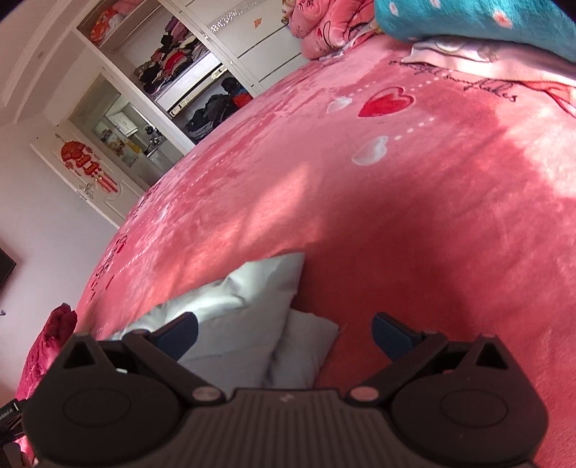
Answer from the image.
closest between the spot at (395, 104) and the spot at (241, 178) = spot at (395, 104)
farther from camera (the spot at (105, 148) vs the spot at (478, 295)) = spot at (105, 148)
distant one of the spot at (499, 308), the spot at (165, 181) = spot at (165, 181)
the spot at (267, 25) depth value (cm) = 160.5
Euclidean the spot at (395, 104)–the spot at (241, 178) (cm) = 26.2
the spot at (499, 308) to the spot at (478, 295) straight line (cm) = 1.5
